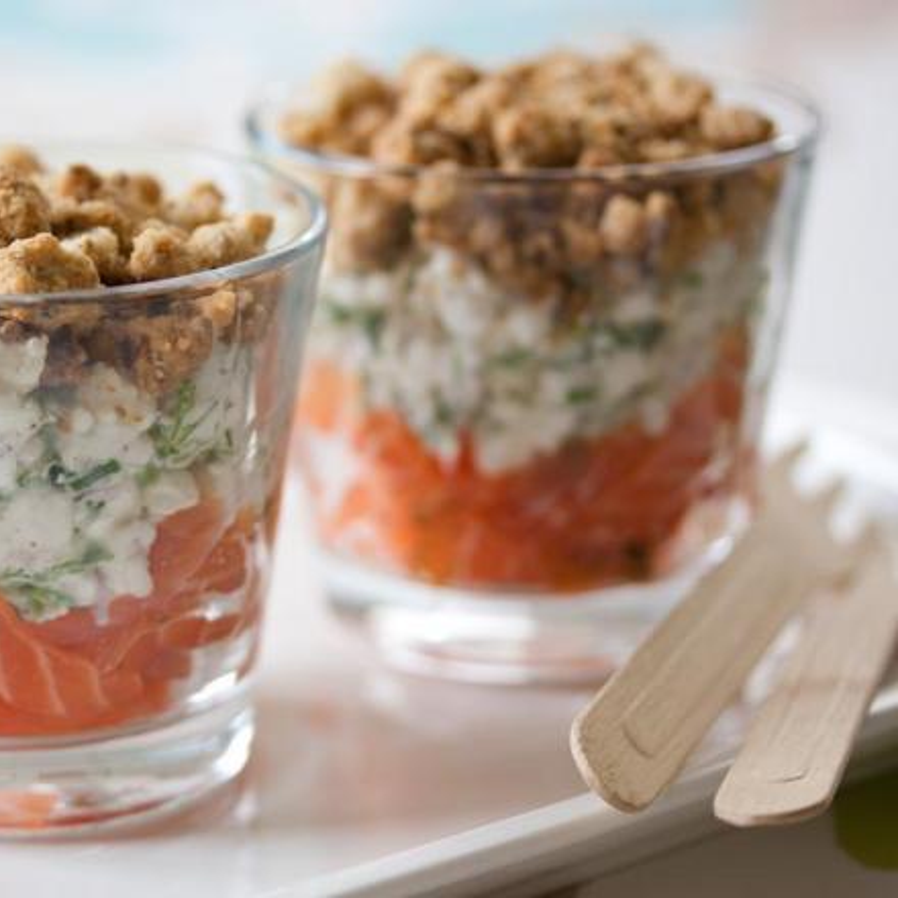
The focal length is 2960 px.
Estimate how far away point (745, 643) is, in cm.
41.0
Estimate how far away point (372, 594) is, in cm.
45.1
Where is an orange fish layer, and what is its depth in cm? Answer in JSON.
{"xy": [3, 652], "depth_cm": 37.1}
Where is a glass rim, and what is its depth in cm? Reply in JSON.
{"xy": [101, 292], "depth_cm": 35.2}
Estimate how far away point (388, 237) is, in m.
0.420
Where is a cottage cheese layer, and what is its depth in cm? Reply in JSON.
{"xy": [7, 472], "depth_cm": 35.8}
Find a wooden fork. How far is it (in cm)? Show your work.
Position in the image: (707, 645)
Endpoints: (596, 788), (833, 486)
Apparent size = √((833 − 596)² + (788 − 486)²) = 384 px
True size ≈ 5.2 cm
Distance from the camera = focal length × true size / apparent size = 2960 × 5.2 / 384 = 40.1 cm
